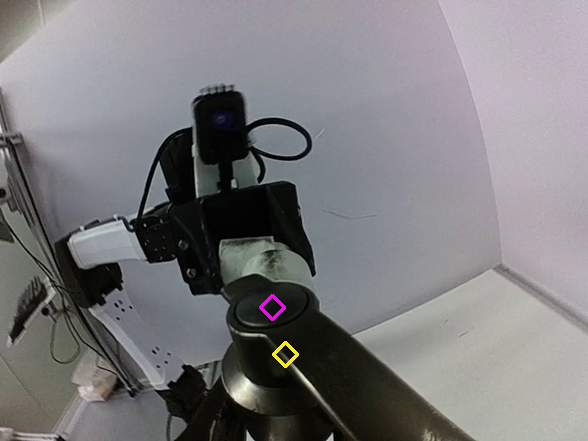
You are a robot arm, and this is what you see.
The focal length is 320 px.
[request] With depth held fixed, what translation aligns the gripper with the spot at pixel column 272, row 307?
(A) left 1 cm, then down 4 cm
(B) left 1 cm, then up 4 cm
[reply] (B) left 1 cm, then up 4 cm
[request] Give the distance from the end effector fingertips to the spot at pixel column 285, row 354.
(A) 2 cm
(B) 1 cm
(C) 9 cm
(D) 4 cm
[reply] (D) 4 cm
